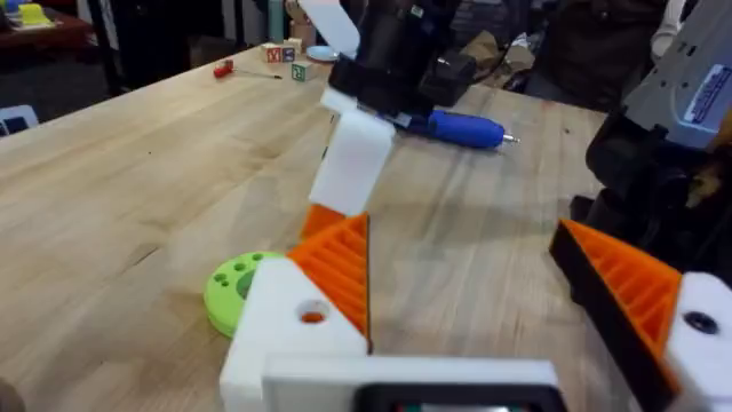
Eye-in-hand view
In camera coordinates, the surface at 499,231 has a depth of 484 mm.
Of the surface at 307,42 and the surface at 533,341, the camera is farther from the surface at 307,42.
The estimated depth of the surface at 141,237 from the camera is 415 mm.
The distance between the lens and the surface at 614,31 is 916 mm.
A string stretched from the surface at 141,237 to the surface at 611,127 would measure 461 mm.
